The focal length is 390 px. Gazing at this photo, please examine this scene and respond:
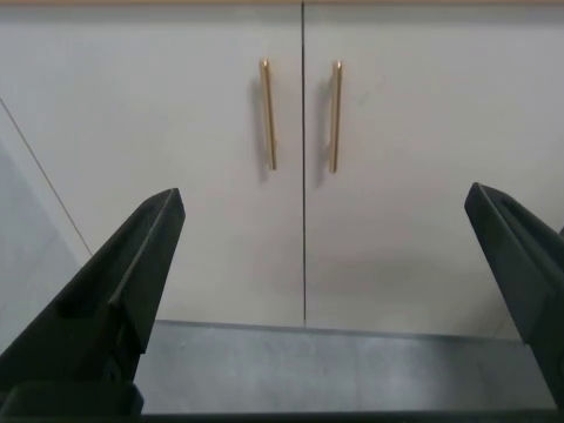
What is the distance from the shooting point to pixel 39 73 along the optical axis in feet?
1.417

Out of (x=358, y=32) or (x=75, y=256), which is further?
(x=75, y=256)

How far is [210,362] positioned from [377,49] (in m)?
0.688

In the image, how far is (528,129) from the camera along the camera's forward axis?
44.2 cm

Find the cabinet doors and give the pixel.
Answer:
(302, 176)

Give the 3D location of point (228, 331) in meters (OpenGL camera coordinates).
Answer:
(-0.119, -0.269, -0.862)

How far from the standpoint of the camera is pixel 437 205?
20.98 inches

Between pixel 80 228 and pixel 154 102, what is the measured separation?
0.880ft

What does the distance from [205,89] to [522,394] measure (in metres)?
0.829

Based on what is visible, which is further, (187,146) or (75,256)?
(75,256)

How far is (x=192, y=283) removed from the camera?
680mm

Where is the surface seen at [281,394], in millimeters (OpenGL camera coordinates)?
(-2, -366, -767)

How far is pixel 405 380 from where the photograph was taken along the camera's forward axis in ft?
2.551

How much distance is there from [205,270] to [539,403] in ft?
2.344

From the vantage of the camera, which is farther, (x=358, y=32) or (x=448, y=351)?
(x=448, y=351)

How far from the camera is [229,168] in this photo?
19.91 inches

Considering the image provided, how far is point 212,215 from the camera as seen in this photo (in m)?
0.566

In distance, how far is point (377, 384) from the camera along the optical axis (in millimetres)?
774
